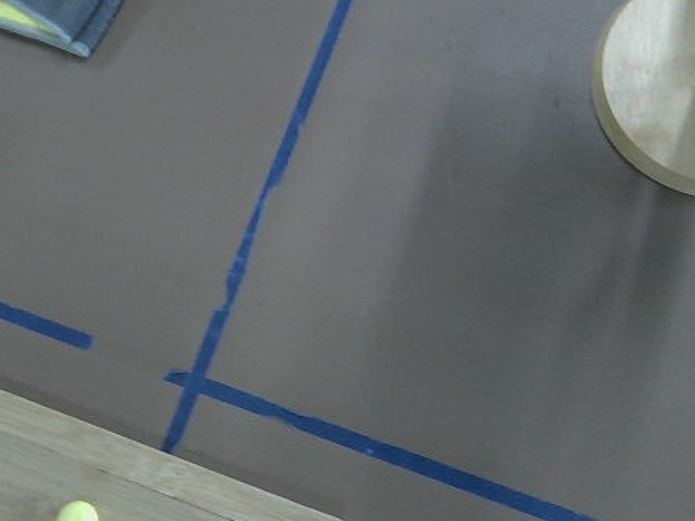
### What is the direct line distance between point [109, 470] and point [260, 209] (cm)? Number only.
17.7

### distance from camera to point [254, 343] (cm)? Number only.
43.6

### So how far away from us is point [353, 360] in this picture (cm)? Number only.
42.5

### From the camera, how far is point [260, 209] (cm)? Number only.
45.6

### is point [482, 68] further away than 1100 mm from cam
no

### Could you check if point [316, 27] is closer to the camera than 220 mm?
no

